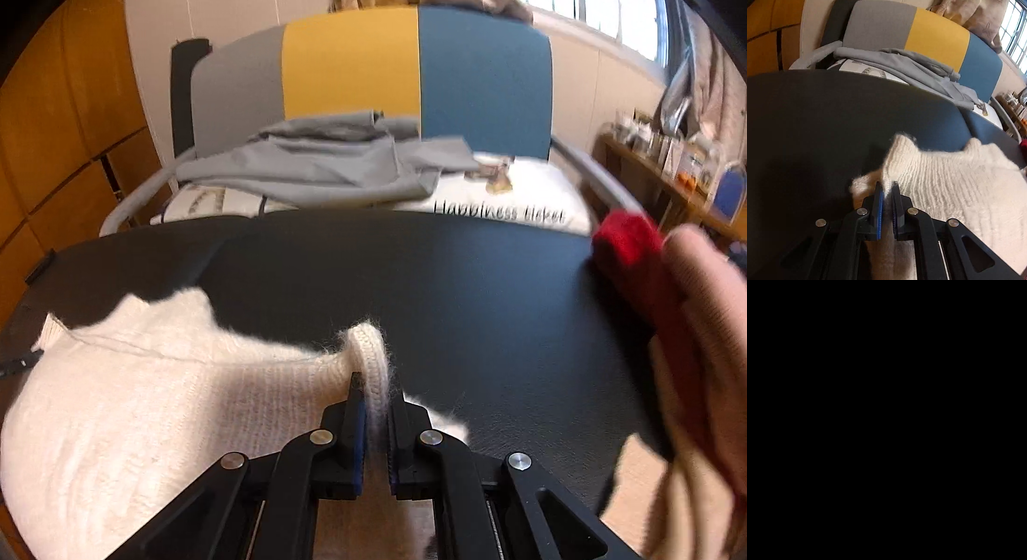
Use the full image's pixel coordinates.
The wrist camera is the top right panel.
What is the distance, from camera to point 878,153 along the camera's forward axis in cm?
16.2

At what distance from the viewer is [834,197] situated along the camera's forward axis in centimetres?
11.5

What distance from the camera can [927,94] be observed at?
0.311m

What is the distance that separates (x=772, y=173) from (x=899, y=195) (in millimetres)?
141

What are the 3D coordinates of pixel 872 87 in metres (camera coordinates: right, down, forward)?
(-0.030, -0.113, 0.265)

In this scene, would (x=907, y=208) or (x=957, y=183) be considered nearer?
(x=907, y=208)

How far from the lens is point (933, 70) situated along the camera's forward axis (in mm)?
610

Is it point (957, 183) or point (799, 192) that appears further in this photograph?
point (957, 183)

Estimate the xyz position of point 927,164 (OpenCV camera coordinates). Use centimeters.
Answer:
(4.8, 2.9, 15.1)

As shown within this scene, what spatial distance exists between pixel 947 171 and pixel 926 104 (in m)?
0.174

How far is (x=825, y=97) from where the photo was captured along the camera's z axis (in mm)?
209

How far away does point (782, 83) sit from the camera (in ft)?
0.721

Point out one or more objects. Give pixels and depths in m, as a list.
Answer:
- black table (803,129): 0.156 m
- fuzzy white knit sweater (964,189): 0.135 m

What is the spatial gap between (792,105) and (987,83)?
1111 millimetres

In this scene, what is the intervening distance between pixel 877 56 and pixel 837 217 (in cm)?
65.4

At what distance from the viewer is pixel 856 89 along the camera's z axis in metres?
0.246

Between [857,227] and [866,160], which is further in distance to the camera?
[866,160]

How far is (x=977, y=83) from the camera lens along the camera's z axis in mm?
720
